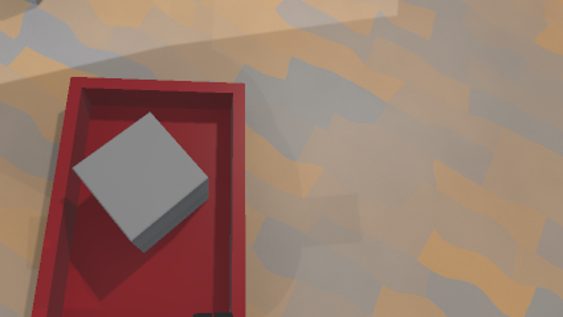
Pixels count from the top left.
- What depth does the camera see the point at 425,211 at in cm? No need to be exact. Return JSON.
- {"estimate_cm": 20}
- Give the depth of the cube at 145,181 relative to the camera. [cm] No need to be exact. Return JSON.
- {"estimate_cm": 15}
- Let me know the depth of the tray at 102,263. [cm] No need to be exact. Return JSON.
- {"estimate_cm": 17}
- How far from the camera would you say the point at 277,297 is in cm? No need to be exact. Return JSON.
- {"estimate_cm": 18}
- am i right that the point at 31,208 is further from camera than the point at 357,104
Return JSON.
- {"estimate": false}
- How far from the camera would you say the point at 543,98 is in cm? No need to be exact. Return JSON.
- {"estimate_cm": 24}
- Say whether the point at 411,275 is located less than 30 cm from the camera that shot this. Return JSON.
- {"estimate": true}
